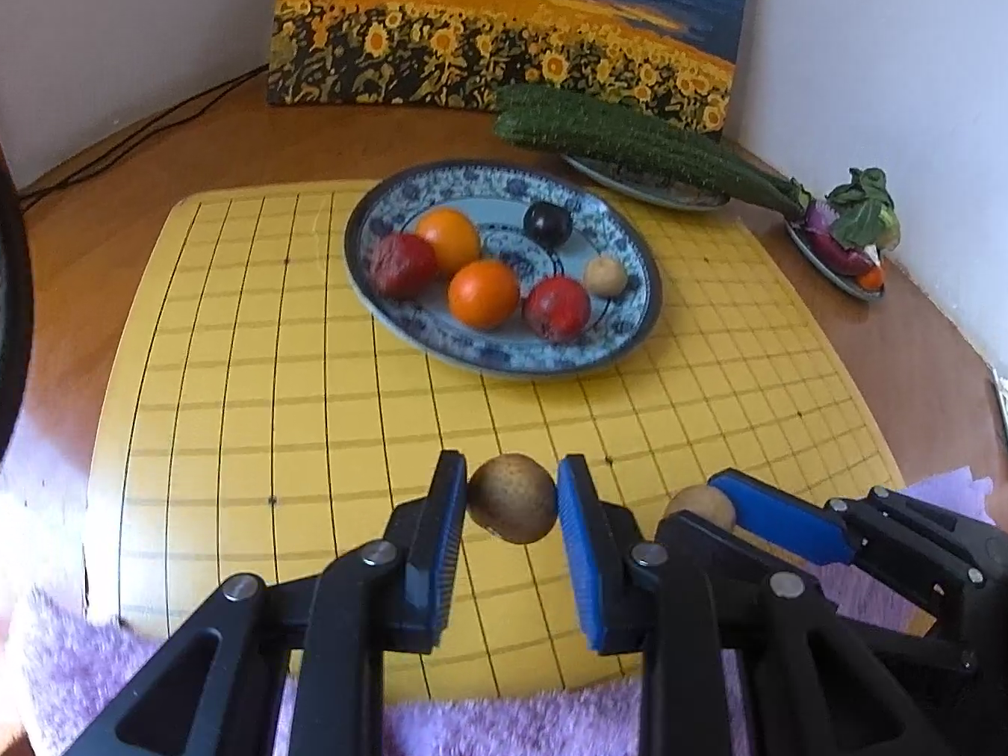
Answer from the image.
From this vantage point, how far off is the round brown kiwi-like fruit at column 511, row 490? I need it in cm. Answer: 11.8
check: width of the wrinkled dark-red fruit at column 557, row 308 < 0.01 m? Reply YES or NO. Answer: NO
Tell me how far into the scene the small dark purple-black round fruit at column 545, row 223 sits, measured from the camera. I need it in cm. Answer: 25.4
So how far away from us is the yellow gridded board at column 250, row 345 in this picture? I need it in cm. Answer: 19.1
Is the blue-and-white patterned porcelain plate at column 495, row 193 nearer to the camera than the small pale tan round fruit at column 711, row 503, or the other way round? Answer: small pale tan round fruit
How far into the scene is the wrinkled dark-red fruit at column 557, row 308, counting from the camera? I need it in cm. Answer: 20.3
